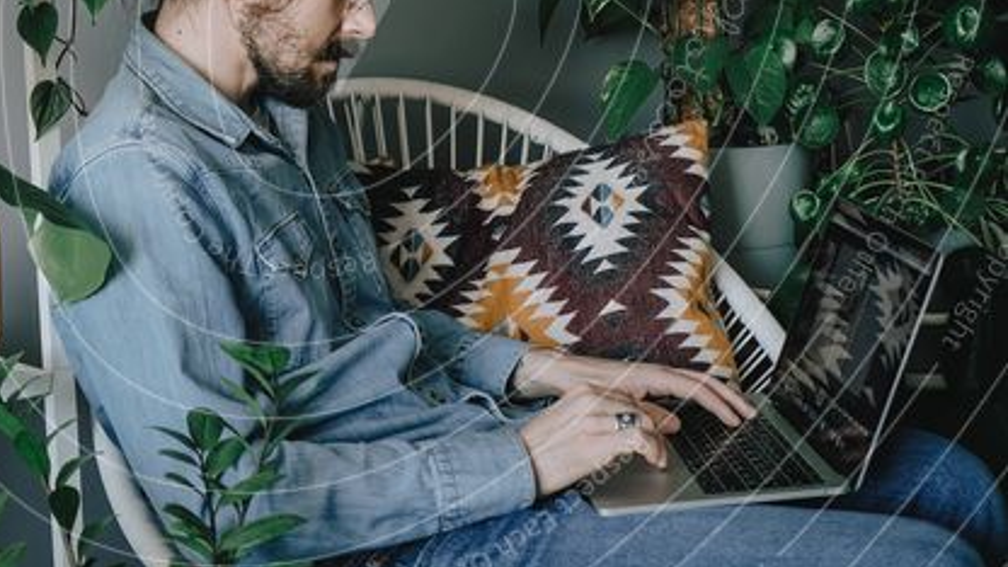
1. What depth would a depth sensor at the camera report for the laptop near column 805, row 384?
2.76 m
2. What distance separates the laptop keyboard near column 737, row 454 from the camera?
2.66 m
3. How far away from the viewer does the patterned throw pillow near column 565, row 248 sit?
2.91 m
